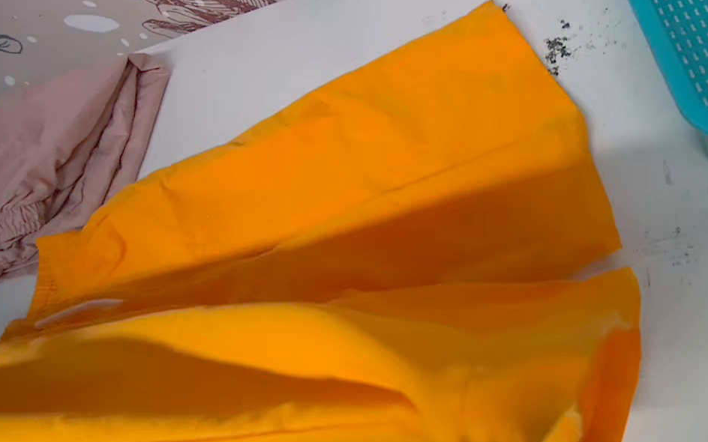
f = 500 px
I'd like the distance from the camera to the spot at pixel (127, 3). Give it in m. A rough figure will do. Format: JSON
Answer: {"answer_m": 0.75}
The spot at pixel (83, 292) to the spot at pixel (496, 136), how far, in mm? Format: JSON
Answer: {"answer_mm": 418}
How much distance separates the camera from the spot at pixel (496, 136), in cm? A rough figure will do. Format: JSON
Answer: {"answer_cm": 42}
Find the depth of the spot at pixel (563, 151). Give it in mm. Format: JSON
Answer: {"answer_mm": 384}
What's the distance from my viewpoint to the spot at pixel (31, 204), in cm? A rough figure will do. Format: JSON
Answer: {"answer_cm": 64}
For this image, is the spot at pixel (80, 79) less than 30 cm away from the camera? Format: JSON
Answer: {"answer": false}
